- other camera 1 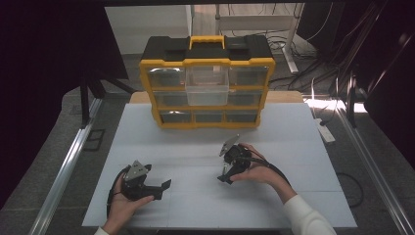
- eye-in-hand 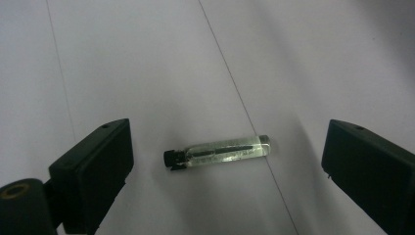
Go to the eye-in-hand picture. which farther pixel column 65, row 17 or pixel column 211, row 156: Pixel column 65, row 17.
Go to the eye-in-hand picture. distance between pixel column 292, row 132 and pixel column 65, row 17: 152 millimeters.
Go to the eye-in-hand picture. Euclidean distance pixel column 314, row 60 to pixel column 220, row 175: 84 millimeters.
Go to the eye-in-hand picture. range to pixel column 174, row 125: 116 millimeters.
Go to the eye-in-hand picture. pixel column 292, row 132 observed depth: 113 millimeters.
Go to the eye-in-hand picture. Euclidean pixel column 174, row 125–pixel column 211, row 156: 27 millimeters.
